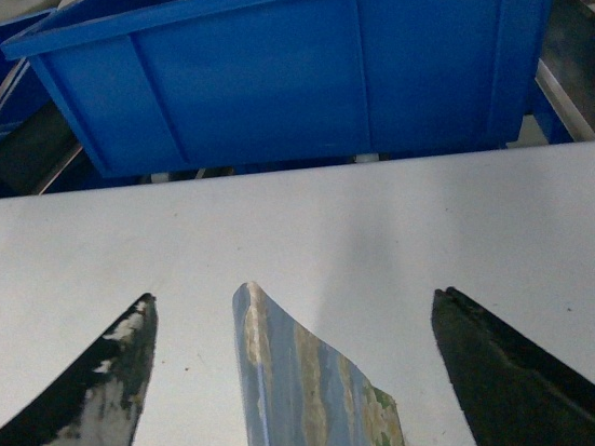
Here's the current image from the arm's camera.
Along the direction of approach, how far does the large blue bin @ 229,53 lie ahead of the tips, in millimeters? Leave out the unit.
307
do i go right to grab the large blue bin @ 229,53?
no
